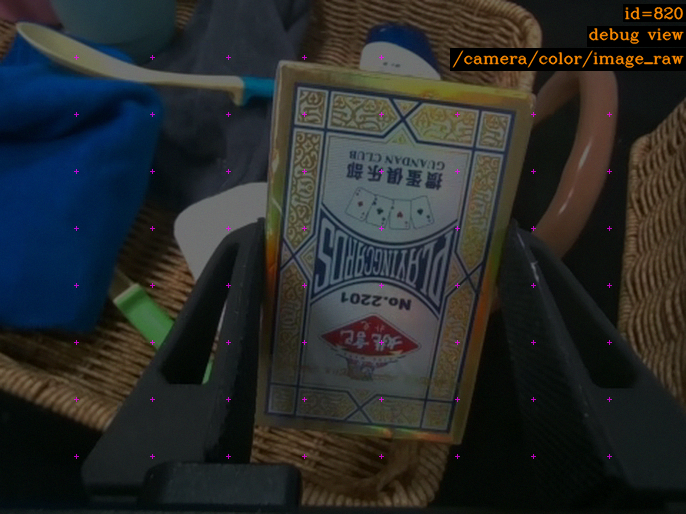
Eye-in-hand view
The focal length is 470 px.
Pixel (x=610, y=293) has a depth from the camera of twenty-seven centimetres.
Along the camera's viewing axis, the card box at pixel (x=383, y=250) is twelve centimetres out.
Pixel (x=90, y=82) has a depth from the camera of twenty centimetres.
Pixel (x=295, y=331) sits thirteen centimetres from the camera.
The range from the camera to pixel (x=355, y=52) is thirty-one centimetres.
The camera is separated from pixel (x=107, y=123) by twenty centimetres.
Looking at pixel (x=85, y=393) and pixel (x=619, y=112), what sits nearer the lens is pixel (x=85, y=393).
